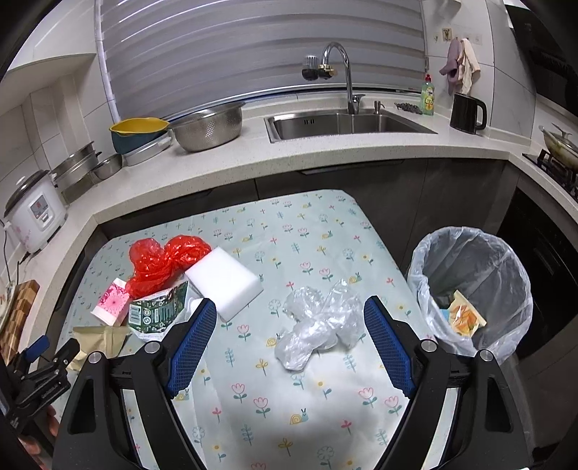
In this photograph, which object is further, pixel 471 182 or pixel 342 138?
pixel 471 182

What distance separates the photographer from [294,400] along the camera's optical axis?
19.2 centimetres

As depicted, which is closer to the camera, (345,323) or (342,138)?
(345,323)

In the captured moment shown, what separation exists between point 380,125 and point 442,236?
750 millimetres

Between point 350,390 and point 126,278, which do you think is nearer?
point 350,390

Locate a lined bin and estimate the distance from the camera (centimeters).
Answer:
(470, 260), 35.3 centimeters

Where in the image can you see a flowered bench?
[289,416]

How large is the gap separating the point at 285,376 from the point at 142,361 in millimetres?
189

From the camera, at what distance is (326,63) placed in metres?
0.56

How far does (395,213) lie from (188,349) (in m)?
0.71

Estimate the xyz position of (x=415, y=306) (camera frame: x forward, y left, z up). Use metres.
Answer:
(0.249, -0.161, -0.081)

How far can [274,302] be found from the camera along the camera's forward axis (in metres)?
0.29

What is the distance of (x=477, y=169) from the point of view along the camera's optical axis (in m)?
0.58

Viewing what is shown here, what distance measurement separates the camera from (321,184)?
556 mm

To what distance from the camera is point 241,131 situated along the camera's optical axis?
730 mm

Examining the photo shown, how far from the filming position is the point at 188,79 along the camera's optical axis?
74.7 cm

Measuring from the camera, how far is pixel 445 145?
0.50m

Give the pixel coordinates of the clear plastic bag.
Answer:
(318,325)

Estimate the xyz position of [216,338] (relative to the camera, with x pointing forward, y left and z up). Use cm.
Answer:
(25.6, 9.3, -12.0)

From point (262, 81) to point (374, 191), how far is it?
0.74m
